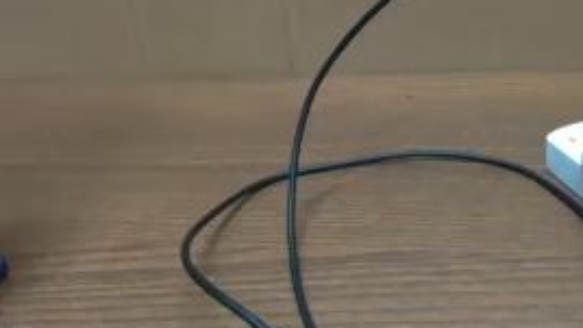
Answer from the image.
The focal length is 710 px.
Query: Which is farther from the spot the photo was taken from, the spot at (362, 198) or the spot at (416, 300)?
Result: the spot at (362, 198)
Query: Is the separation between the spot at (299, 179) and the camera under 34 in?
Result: yes
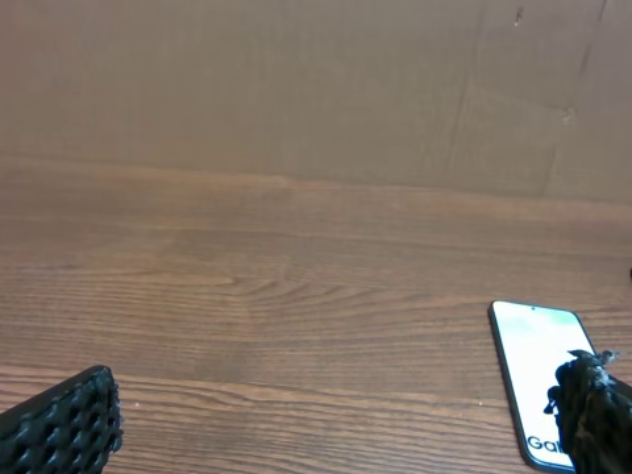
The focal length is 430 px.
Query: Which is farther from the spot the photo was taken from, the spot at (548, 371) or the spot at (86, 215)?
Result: the spot at (86, 215)
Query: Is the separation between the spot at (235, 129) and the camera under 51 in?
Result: yes
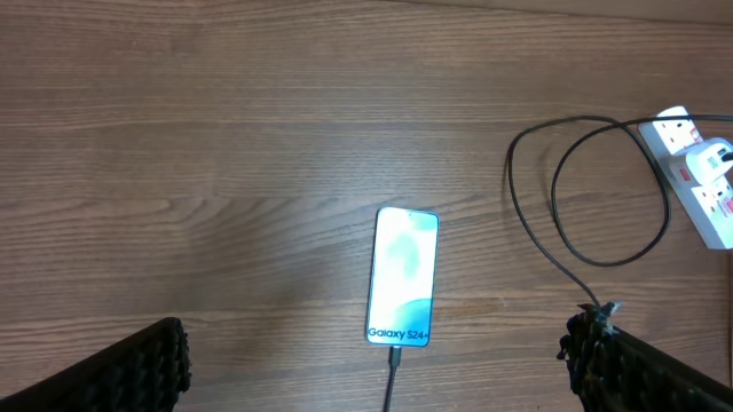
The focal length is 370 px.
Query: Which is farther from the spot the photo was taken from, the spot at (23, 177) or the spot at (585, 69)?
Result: the spot at (585, 69)
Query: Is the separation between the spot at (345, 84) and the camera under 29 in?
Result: yes
